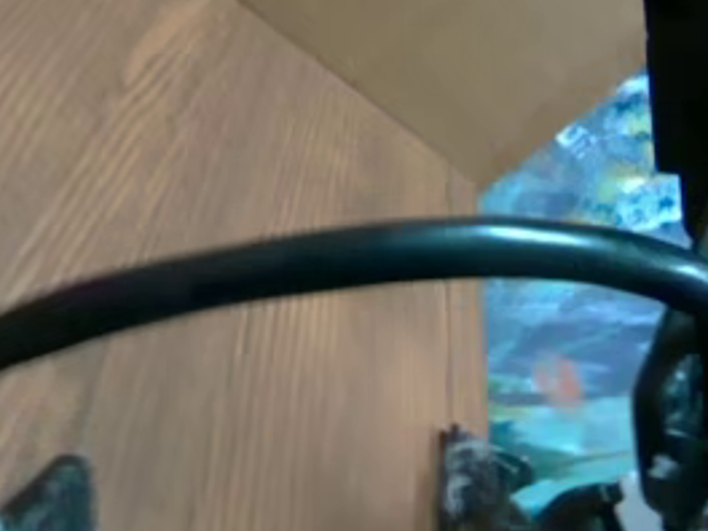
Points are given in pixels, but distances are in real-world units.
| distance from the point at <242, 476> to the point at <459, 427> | 242 millimeters |
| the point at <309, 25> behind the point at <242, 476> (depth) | 379 millimeters |
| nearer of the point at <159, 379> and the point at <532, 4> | the point at <159, 379> |
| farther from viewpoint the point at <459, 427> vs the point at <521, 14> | the point at <521, 14> |
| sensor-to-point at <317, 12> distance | 948 millimeters |
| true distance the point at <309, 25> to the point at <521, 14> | 230 millimeters |
